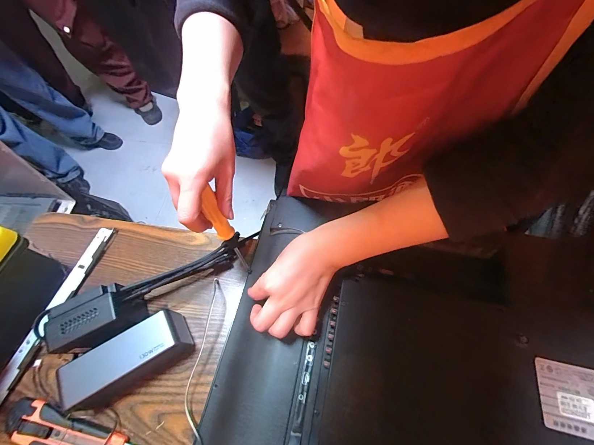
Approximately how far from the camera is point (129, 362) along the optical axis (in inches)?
11.34

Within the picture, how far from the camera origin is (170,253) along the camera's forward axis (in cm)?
40.9

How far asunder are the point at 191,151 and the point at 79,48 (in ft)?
4.88

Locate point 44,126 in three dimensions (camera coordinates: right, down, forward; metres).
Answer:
(-1.459, -0.553, 1.524)

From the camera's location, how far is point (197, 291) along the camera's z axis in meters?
0.38

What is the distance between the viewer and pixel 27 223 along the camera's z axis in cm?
75.0

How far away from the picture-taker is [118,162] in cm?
142.8

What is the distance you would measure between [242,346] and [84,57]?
1586 mm

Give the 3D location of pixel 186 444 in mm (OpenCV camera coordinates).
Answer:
(-122, 246, 292)

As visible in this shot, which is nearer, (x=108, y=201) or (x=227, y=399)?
(x=227, y=399)

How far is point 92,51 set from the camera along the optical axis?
48.73 inches

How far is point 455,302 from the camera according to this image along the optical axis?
0.978 ft

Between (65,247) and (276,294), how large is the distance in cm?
37.8

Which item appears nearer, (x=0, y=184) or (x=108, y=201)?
(x=0, y=184)

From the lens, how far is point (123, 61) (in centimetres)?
136.5

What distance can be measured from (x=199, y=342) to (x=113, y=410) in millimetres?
115

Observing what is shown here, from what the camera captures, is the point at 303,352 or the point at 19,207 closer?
the point at 303,352

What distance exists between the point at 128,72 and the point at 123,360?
64.55 inches

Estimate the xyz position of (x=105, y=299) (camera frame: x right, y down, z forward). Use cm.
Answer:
(-21.9, 8.8, 30.1)

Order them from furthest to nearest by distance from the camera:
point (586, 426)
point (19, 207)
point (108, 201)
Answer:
point (108, 201) > point (19, 207) > point (586, 426)

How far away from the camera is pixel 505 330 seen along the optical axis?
27.3cm

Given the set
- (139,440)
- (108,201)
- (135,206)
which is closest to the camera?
(139,440)

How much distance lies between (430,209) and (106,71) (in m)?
1.72
